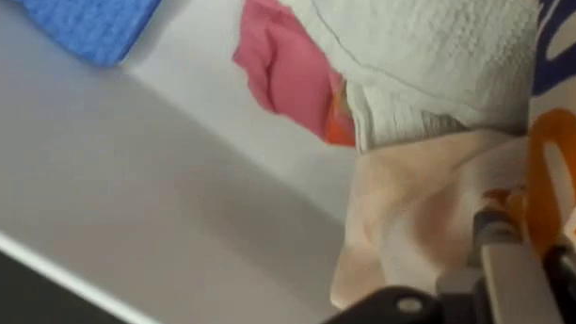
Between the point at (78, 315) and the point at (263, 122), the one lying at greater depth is the point at (78, 315).
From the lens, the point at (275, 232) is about 40.4 centimeters away.
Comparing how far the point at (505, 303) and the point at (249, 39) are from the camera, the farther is the point at (249, 39).
